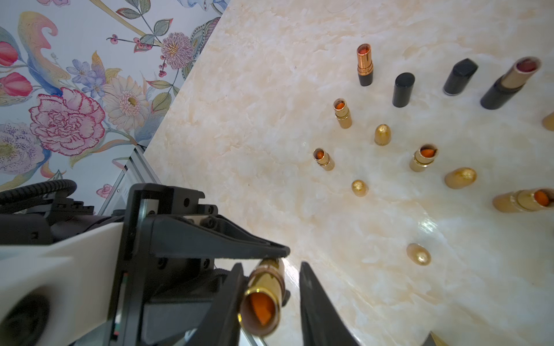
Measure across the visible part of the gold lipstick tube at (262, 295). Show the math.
True size ≈ 1.5 cm
Opposite edges: (244, 292), (282, 300)
Size in pixels = √((282 − 244)² + (300 − 292)²) = 39 px
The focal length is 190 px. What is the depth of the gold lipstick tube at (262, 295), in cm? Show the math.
Distance from the camera = focal length × true size / size in pixels = 190 × 1.5 / 39 = 7.3 cm
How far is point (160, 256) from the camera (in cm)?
10.6
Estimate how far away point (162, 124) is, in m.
0.542
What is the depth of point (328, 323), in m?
0.062
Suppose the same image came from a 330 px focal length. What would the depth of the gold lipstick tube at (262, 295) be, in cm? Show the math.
Distance from the camera = focal length × true size / size in pixels = 330 × 1.5 / 39 = 12.7 cm
